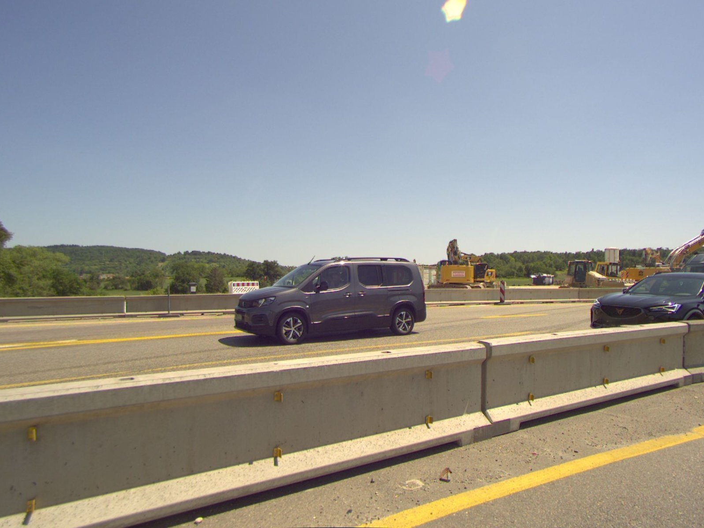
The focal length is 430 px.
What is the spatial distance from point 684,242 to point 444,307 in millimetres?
34560

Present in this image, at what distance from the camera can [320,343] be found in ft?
28.7

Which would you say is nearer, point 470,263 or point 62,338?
point 62,338

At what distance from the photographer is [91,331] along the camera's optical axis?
10.2 metres

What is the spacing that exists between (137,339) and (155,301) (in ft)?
26.3

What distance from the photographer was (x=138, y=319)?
14145mm

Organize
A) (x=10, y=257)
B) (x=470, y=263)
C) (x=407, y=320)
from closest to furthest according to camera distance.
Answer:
(x=407, y=320)
(x=470, y=263)
(x=10, y=257)

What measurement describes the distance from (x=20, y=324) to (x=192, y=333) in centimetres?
708

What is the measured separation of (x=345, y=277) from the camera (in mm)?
10288

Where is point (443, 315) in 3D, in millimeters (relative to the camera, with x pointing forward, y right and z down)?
(14827, 3116, 1670)

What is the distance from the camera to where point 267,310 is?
908cm

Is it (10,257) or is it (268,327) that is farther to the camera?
(10,257)

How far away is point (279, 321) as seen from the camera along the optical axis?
9.03 meters

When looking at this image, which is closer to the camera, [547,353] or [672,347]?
[547,353]

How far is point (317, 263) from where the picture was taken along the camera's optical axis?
10248 mm

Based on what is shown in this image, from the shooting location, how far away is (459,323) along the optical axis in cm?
1222

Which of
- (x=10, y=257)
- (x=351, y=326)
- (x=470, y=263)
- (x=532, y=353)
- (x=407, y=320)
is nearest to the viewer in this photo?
(x=532, y=353)

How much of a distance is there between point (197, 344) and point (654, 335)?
7.61m

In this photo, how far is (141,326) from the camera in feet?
36.7

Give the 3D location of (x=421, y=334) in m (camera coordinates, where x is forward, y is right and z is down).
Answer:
(10.13, 1.62, 1.58)

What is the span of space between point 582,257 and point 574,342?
32.1 meters

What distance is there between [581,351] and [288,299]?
5808 millimetres

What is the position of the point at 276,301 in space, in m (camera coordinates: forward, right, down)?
(9.17, -1.60, 0.76)
